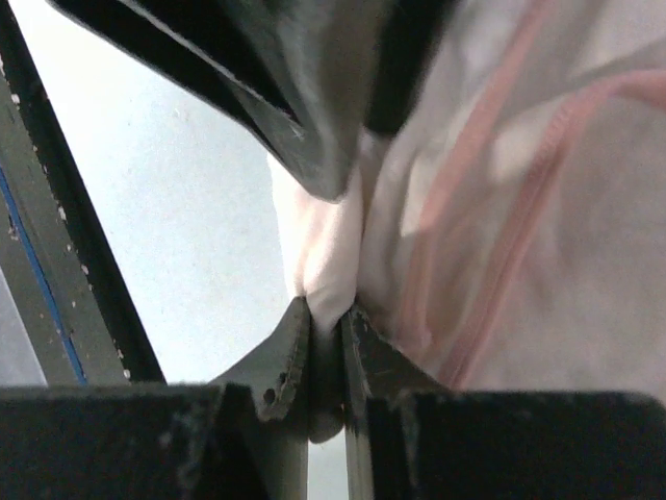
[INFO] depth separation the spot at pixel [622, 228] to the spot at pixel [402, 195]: 2.4 centimeters
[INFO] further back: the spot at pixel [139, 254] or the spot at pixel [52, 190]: the spot at pixel [52, 190]
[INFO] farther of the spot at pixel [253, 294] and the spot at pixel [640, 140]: the spot at pixel [253, 294]
